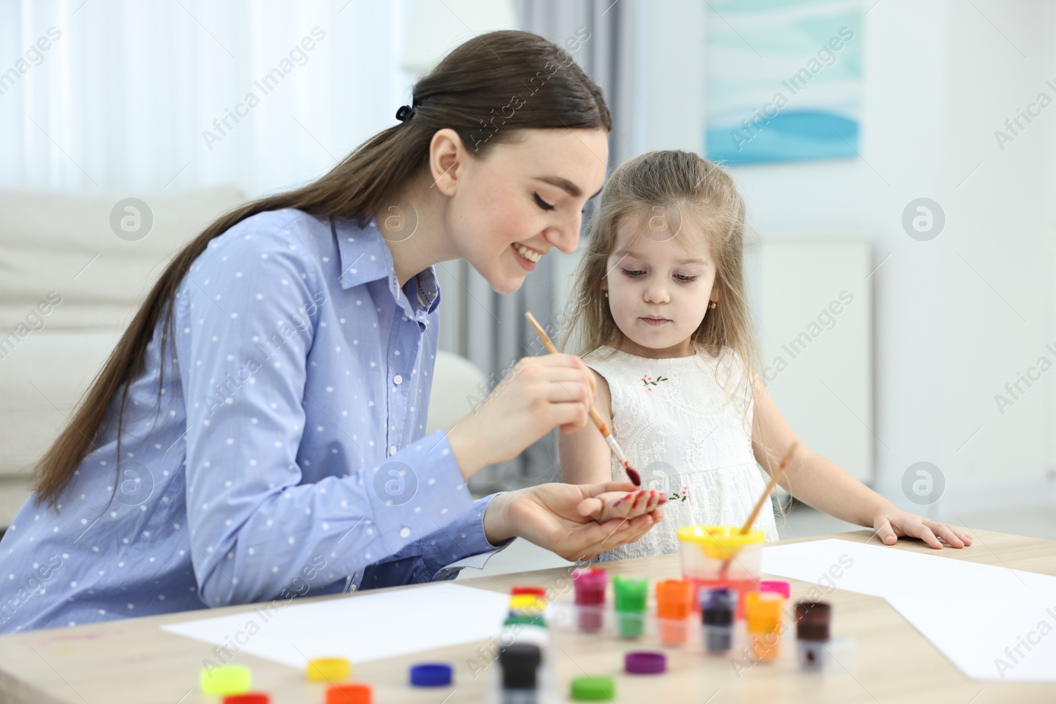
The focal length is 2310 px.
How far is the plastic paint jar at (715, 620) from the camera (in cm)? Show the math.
Opposite edges: (717, 587), (717, 654)
Physical size ≈ 5.0 cm
Size in the image = 654 - 587 = 67 px
Distance = focal length · physical size / size in the image = 2310 · 5.0 / 67 = 172.4 cm
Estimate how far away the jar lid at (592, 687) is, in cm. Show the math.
Opposite edges: (570, 688), (615, 688)
Physical size ≈ 3.2 cm
Size in the image = 615 - 570 = 45 px
Distance = focal length · physical size / size in the image = 2310 · 3.2 / 45 = 164.3 cm
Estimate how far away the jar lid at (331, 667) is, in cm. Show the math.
Opposite edges: (305, 669), (351, 669)
Physical size ≈ 3.2 cm
Size in the image = 351 - 305 = 46 px
Distance = focal length · physical size / size in the image = 2310 · 3.2 / 46 = 160.7 cm
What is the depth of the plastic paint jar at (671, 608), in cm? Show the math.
Opposite edges: (673, 578), (673, 646)
Physical size ≈ 5.1 cm
Size in the image = 646 - 578 = 68 px
Distance = focal length · physical size / size in the image = 2310 · 5.1 / 68 = 173.2 cm
